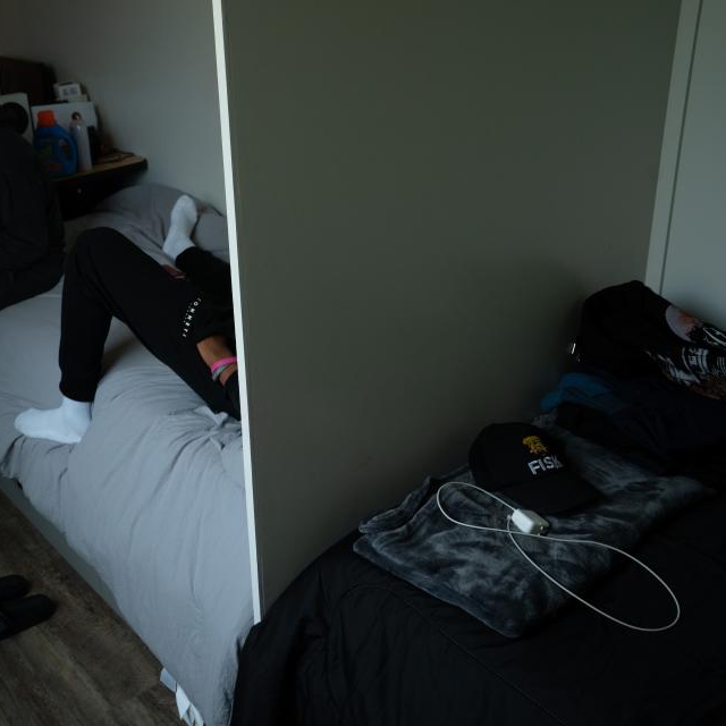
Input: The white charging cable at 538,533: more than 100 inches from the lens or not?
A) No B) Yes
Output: A
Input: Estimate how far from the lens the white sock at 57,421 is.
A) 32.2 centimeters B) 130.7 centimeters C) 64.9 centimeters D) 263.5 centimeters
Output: D
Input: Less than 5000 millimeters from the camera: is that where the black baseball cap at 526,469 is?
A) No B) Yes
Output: B
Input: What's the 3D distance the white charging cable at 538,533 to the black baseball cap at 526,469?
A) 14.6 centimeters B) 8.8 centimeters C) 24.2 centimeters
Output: A
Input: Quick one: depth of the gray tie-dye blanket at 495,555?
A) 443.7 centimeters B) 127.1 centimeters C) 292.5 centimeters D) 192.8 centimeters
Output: D
